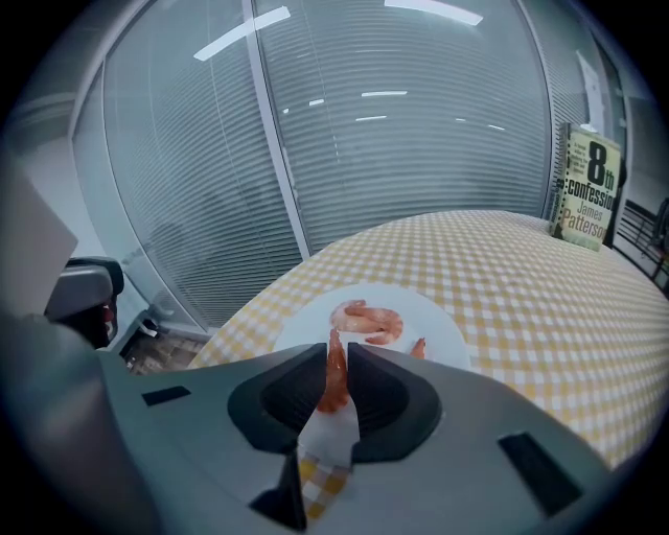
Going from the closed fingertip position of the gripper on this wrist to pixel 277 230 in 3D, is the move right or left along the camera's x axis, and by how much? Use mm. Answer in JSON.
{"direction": "left", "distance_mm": 205}

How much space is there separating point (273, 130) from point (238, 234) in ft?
1.293

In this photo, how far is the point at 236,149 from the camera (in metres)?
0.391

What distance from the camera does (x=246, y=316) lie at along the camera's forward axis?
0.182m

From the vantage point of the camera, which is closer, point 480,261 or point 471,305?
point 471,305

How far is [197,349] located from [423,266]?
66.79 inches

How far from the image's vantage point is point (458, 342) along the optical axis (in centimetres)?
10.1

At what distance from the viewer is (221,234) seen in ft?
1.844

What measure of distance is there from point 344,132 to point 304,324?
489 mm

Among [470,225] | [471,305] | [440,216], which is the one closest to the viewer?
[471,305]

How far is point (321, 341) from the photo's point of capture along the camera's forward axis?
0.130 meters

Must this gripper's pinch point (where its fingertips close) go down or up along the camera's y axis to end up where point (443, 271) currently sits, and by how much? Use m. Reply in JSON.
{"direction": "up", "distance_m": 0.048}

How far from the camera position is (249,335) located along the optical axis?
0.154m

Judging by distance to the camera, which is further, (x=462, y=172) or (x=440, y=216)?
(x=462, y=172)

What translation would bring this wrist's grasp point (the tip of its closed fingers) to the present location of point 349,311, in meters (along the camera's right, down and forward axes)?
(0.020, -0.009, 0.043)

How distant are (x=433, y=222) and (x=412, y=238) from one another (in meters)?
0.109

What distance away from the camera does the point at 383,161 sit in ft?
1.320

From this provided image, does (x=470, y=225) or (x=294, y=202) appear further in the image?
(x=294, y=202)

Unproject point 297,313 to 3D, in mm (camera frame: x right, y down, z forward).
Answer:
(-41, 50, 161)

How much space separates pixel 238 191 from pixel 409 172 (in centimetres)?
56.1

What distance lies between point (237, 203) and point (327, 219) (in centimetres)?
33.2

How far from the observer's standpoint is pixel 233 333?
16.0 cm

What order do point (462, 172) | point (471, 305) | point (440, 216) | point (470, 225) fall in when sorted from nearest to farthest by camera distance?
point (471, 305)
point (470, 225)
point (440, 216)
point (462, 172)

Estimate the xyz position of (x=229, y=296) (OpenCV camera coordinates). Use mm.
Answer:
(-582, 161, 764)

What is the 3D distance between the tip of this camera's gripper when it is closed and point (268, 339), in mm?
78

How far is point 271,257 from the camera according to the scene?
61.5 centimetres

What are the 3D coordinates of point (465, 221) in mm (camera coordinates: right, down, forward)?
(295, -105, 293)
